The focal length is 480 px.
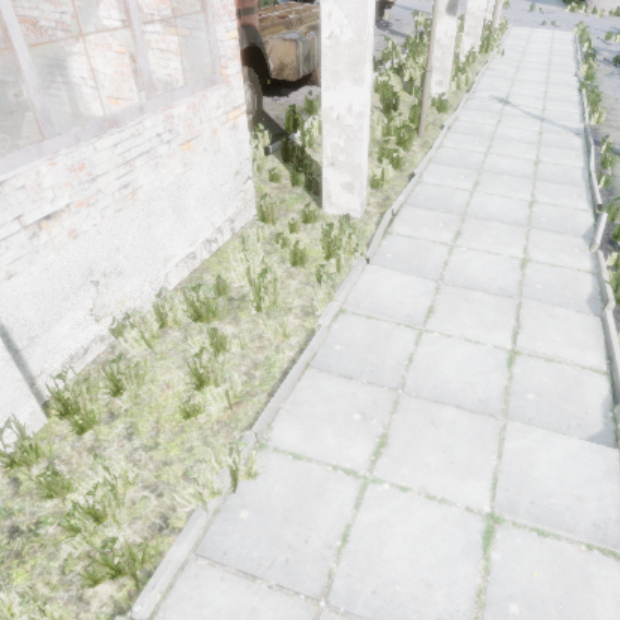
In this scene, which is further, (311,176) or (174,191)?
(311,176)

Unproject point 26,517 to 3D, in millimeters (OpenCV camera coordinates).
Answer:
(-2051, 1531, 3777)

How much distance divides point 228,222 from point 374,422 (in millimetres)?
3801

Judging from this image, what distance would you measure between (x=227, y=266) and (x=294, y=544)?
12.5 ft

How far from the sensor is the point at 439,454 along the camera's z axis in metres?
3.98

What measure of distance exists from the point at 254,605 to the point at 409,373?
2.47 m

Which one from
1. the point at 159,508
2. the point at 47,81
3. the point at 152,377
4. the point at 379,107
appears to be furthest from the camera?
the point at 379,107

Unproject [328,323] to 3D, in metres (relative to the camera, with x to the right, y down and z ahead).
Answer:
(0.23, 0.16, 5.35)

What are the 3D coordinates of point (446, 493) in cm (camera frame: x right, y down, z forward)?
(111, 147, 370)

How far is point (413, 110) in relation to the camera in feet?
35.5

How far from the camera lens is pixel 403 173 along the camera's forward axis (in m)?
8.78

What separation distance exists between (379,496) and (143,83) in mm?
4552

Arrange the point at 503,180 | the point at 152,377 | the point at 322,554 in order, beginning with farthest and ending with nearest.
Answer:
the point at 503,180
the point at 152,377
the point at 322,554

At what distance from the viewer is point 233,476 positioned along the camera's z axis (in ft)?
12.2

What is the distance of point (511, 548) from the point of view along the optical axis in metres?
3.31

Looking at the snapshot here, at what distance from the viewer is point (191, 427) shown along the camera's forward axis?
4.36 m

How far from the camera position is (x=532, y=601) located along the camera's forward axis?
9.94 ft

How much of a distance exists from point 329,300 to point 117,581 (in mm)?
3276

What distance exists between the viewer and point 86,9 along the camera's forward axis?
6.44 meters

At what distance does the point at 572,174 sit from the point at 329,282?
20.5ft

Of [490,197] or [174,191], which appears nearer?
[174,191]

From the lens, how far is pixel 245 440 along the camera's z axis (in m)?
4.03

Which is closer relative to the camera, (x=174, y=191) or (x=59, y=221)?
(x=59, y=221)
